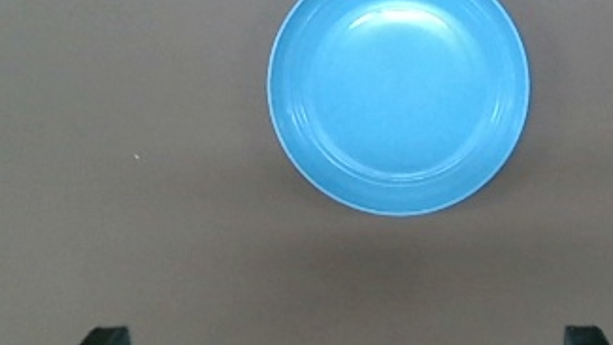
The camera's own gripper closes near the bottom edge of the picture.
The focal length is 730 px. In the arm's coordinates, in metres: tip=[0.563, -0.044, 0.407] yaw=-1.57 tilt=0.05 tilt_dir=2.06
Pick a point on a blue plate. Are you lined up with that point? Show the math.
Blue plate: pixel (400, 89)
Going straight down, the gripper lands at: (406, 88)
Gap right in the picture ≈ -0.005 m
Gap up in the picture ≈ -0.001 m
Picture right, in the arm's axes = (cos(yaw), sin(yaw)) = (cos(-1.57), sin(-1.57)) = (0.001, -1.000)
Picture up, in the arm's axes = (-sin(yaw), cos(yaw)) = (1.000, 0.001)
Move = gap right * picture right + gap up * picture up = -0.005 * (0.001, -1.000) + (-0.001) * (1.000, 0.001) = (-0.001, 0.005) m
New position = tip + move = (0.563, -0.044) + (-0.001, 0.005) = (0.562, -0.039) m
Length of the move = sqrt((-0.001)^2 + 0.005^2) = 0.005 m
Lined up (within 0.02 m)? 0.005 < 0.02, so yes
